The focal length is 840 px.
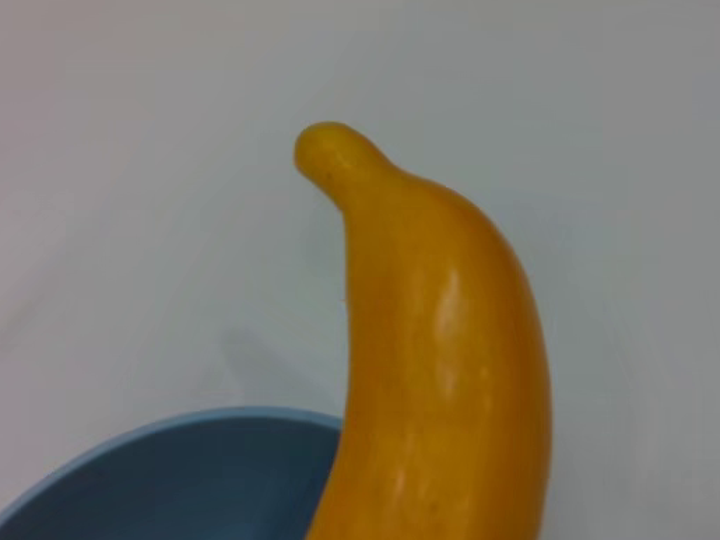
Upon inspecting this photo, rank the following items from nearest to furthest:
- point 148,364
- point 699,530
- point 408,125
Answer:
point 699,530 → point 148,364 → point 408,125

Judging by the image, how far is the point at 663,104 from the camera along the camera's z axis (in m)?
0.38

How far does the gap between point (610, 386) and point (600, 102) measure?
0.15m

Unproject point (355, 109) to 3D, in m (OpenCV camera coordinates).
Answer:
(-0.002, -0.079, 0.420)

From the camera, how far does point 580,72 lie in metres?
0.40

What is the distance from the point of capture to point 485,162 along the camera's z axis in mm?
377

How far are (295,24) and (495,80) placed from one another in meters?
0.13

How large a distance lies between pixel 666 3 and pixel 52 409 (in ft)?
1.12

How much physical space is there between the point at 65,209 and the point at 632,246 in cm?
26.3

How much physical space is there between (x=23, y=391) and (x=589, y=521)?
222mm

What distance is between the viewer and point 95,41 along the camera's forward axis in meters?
0.52

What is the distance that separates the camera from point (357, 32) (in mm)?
464

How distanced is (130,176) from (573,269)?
22.2cm

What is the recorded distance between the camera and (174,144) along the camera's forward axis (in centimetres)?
43.1

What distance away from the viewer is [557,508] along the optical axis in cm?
26.6

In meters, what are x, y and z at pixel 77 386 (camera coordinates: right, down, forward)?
(-0.113, 0.047, 0.337)

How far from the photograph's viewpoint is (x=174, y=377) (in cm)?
33.1

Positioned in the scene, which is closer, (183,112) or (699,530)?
(699,530)

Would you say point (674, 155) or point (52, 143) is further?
point (52, 143)

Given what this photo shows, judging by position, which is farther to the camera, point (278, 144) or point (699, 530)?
point (278, 144)

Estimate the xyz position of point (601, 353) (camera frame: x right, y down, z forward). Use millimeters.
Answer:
(85, 29, 301)

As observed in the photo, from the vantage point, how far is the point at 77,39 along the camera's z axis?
1.708ft

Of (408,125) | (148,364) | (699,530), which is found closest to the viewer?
(699,530)
